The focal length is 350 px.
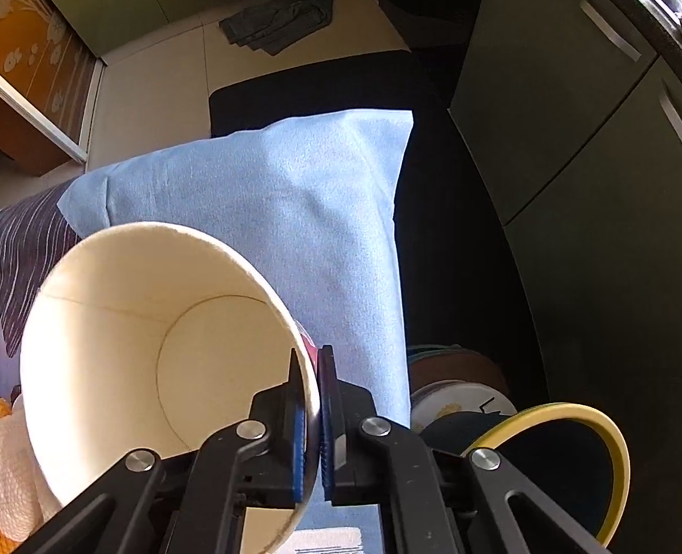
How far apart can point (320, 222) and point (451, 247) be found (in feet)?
2.49

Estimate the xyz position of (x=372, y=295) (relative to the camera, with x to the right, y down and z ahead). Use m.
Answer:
(0.019, 0.011, 0.208)

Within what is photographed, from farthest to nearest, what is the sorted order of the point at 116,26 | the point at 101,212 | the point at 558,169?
the point at 116,26
the point at 558,169
the point at 101,212

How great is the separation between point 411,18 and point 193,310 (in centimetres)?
119.3

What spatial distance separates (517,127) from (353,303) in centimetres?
68.5

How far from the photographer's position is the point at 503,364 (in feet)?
2.70

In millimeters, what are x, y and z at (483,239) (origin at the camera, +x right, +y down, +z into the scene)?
(390, -99, 900)

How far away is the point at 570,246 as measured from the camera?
1.943ft

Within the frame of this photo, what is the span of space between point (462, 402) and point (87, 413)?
0.45 meters

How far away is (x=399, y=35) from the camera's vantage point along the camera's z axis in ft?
3.66

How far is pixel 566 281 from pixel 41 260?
2.730ft

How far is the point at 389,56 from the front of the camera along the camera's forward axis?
110.0cm

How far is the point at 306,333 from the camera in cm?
20.4

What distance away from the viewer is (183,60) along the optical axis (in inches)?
46.51

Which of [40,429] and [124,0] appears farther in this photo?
[124,0]

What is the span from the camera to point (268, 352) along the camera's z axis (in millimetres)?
157

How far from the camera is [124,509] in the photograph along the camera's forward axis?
4.9 centimetres

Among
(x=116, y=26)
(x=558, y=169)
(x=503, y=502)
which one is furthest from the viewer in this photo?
(x=116, y=26)

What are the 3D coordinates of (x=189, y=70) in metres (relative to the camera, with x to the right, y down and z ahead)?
(-0.600, -0.853, 1.166)

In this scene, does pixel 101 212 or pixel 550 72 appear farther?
pixel 550 72

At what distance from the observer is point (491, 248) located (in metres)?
0.89

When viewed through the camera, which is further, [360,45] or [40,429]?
[360,45]

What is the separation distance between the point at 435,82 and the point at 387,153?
3.082ft
